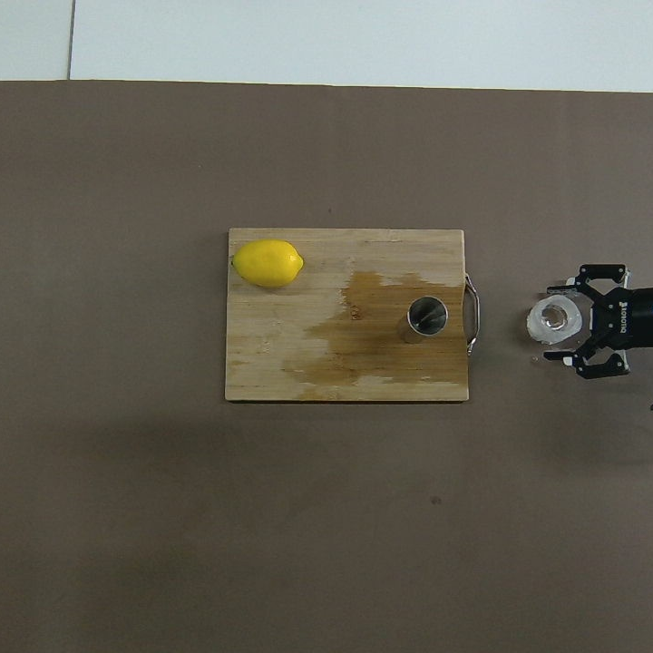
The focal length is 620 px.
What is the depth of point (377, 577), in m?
0.835
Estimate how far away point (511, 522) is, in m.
0.850
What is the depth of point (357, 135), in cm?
92.4
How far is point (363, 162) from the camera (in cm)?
92.0
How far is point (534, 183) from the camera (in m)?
0.918
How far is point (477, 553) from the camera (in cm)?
84.5
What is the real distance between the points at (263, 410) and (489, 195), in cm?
45.3
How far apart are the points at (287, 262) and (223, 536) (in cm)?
38.0
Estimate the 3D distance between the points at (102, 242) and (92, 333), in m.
0.132
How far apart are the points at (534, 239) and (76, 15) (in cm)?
76.5
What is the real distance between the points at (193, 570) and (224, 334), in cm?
32.2
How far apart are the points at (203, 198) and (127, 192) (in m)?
0.111
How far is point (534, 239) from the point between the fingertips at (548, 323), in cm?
12.5
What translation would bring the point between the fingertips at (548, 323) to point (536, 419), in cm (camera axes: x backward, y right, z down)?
0.4, -1.8, 13.4
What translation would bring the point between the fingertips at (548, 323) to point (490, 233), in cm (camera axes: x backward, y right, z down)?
-3.0, -7.3, -13.0
